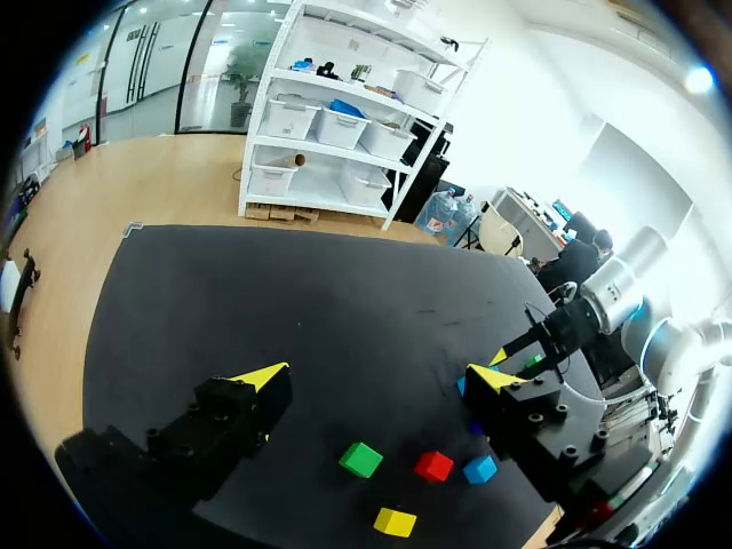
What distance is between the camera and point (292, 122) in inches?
42.13

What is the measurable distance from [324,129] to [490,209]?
1.301 meters

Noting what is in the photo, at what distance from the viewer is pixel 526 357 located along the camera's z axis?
0.448 m

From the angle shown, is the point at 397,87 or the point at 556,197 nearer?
the point at 397,87

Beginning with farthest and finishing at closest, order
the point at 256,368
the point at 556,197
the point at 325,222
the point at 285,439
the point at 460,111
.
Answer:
the point at 556,197 > the point at 460,111 > the point at 325,222 > the point at 256,368 > the point at 285,439

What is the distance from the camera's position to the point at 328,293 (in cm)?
35.6

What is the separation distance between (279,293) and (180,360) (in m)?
0.169

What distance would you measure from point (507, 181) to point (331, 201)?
2444 mm

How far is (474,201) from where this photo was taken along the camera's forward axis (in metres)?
2.841

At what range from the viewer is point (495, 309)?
52.0 cm

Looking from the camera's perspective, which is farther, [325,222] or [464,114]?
[464,114]

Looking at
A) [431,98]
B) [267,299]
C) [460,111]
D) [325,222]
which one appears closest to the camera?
[267,299]

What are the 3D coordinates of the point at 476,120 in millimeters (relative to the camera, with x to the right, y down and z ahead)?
(1061, -1698, 2006)

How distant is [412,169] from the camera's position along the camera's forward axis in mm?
1588

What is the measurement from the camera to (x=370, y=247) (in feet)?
1.553

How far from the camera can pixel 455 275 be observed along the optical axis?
0.538 meters

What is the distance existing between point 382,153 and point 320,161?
0.614 meters

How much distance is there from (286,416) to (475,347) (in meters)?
0.337

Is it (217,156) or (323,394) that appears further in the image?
(217,156)

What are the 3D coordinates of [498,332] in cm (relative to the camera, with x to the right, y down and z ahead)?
(26.0, 11.3, 46.4)

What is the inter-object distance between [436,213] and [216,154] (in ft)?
7.513

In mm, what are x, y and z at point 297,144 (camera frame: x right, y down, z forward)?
(-454, -774, 1175)

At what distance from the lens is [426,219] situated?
2185mm
